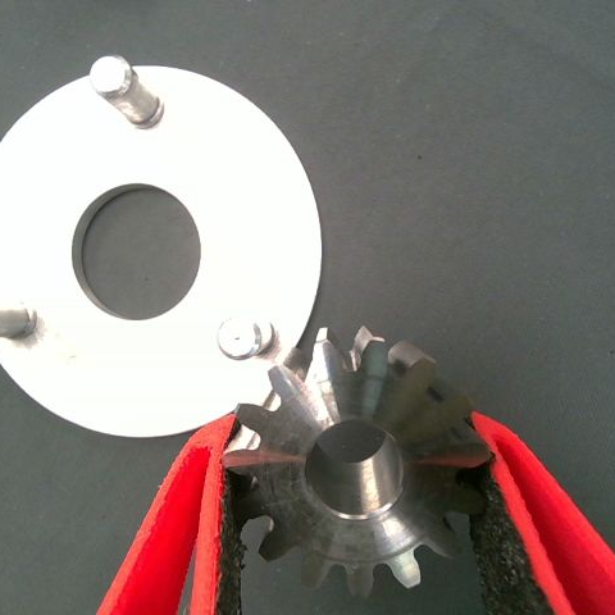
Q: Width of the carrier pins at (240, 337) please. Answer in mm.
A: 13 mm
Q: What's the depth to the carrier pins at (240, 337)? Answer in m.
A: 0.151 m
